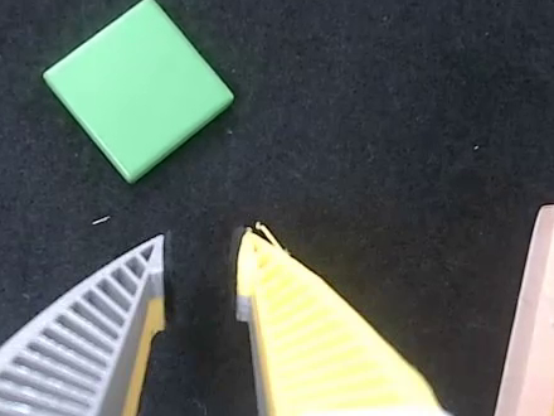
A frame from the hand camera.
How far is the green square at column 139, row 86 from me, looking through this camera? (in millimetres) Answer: About 140 mm.
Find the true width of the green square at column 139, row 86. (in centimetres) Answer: About 3.4 cm.
